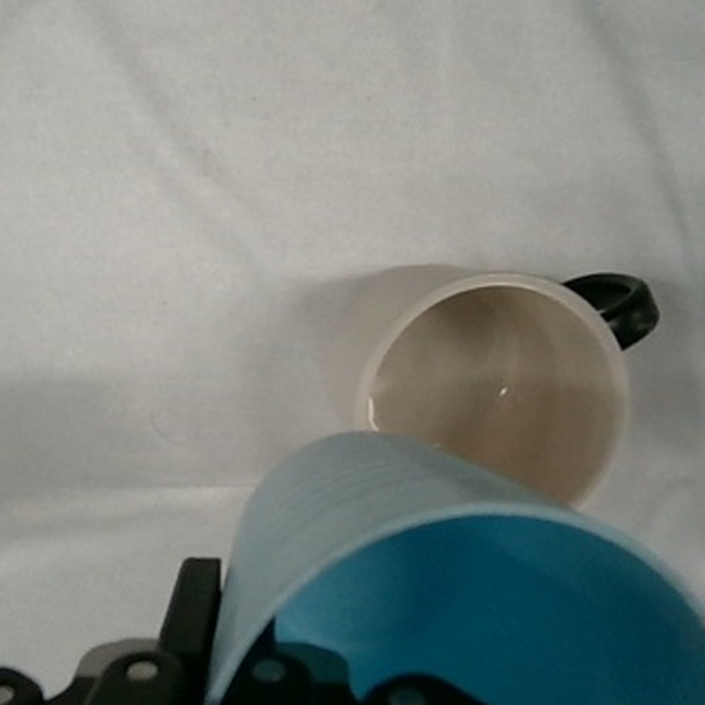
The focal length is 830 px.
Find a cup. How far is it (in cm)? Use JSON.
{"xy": [498, 367], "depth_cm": 35.5}
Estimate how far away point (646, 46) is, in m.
0.351
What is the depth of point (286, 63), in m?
0.337
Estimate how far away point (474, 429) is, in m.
0.358
